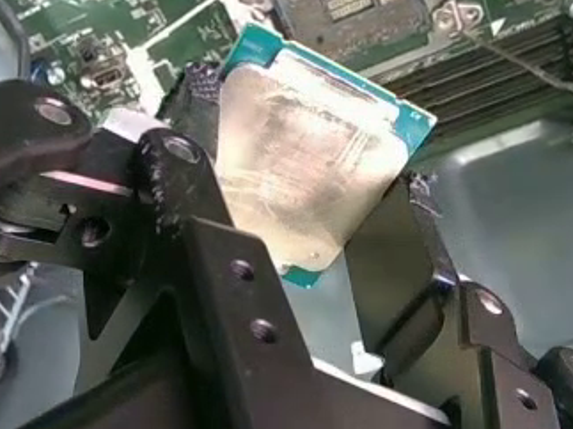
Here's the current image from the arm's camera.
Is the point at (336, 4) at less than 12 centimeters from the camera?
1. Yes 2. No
2.
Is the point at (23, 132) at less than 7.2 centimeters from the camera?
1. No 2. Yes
1.
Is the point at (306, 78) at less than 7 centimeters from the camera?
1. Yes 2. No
2.
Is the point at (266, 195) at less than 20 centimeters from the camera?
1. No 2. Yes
2.
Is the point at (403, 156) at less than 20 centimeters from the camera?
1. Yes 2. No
1.
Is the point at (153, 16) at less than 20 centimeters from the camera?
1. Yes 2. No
2.
